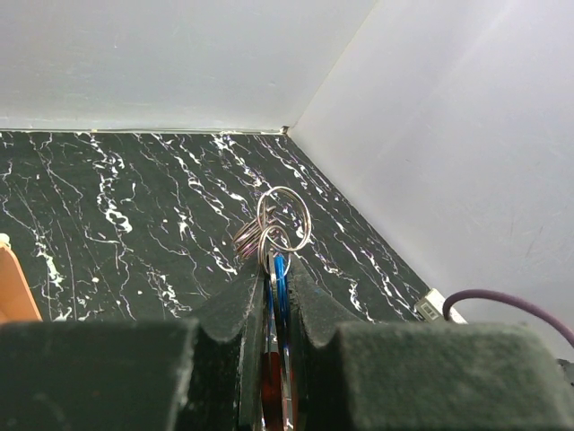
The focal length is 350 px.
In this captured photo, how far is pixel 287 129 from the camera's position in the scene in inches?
38.29

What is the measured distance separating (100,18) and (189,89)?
200 millimetres

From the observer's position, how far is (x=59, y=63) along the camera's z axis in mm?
475

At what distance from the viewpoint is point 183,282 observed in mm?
442

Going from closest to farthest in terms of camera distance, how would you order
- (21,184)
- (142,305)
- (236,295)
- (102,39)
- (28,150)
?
(236,295)
(142,305)
(21,184)
(28,150)
(102,39)

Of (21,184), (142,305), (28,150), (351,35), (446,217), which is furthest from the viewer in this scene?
(351,35)

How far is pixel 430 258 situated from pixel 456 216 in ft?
0.359

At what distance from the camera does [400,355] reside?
0.032 metres

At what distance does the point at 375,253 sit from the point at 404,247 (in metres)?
0.123

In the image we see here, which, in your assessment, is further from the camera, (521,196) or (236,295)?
(521,196)

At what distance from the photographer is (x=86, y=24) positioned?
0.463m

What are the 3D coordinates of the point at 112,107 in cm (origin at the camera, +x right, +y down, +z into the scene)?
(-27.4, -18.1, 57.0)

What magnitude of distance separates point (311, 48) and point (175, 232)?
0.537m

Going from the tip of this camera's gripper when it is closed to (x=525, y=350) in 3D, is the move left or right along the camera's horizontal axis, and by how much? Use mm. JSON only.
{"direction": "right", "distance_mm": 25}

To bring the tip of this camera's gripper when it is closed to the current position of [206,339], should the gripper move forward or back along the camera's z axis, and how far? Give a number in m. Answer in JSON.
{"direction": "back", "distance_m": 0.112}

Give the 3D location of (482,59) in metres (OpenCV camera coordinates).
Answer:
(0.392, -0.307, 0.676)

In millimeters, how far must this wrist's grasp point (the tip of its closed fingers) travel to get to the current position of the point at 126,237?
352

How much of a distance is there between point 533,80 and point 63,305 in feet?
2.651

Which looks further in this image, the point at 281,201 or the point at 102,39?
the point at 281,201

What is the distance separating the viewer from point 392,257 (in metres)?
0.763

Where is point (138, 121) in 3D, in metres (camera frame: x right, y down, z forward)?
(-0.248, -0.168, 0.613)

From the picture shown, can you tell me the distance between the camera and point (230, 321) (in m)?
0.076

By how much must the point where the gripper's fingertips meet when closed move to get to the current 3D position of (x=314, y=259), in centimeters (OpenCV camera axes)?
(6.1, 5.3, 46.6)

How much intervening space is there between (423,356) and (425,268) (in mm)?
837

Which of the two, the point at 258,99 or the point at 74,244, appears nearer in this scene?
the point at 74,244

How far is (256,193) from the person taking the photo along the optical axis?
2.177 ft

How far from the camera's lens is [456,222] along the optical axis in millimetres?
747
